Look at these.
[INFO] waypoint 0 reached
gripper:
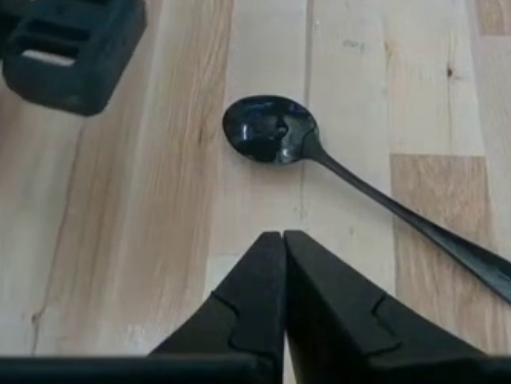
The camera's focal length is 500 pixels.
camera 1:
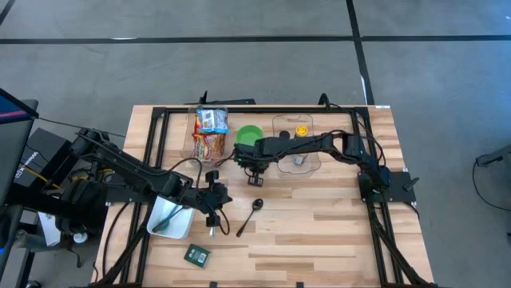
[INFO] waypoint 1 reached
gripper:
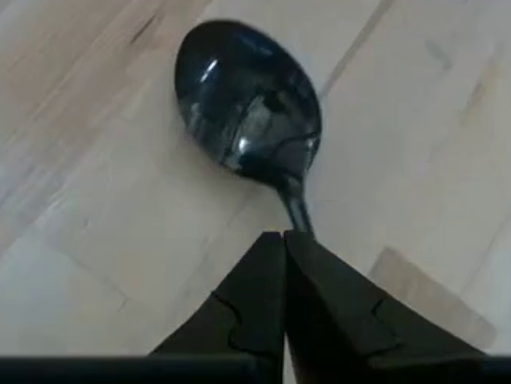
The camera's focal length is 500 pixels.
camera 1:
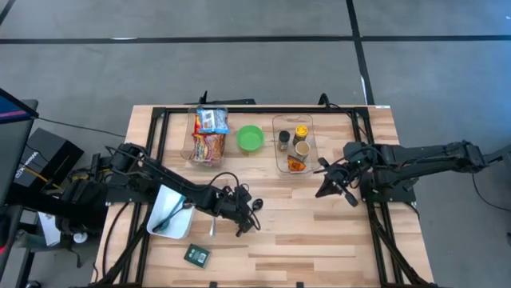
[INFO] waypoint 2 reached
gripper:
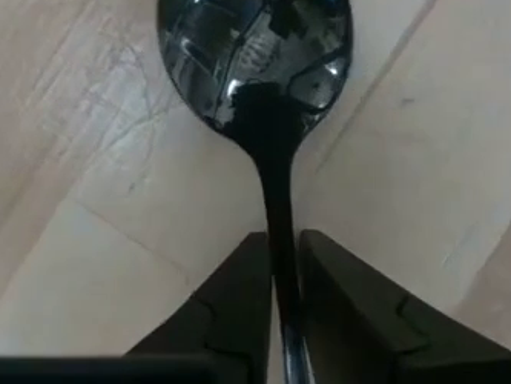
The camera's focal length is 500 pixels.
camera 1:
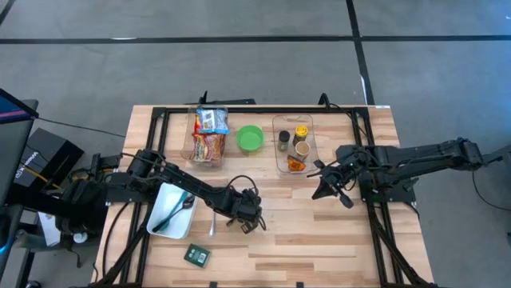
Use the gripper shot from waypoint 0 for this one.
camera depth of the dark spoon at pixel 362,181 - 24.0cm
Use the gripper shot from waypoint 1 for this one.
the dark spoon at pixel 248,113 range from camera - 14.0cm
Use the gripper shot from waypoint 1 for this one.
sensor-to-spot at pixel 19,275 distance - 12.8cm
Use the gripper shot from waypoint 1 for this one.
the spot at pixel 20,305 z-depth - 12.7cm
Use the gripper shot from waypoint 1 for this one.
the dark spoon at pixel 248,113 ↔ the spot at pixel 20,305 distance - 7.9cm
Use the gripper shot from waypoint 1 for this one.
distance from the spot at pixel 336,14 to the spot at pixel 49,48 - 9.0cm
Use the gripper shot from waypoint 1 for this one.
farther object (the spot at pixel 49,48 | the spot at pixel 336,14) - The spot at pixel 336,14
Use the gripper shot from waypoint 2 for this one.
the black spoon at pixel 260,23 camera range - 9.1cm
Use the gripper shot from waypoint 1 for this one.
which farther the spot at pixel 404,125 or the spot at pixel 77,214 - The spot at pixel 404,125
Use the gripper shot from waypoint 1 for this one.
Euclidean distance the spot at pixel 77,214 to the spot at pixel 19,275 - 2.1cm
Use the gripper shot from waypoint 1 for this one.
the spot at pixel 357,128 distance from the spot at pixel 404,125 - 1.7cm
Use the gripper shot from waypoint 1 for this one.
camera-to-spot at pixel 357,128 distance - 15.7cm
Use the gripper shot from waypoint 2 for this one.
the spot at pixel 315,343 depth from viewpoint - 9.1cm
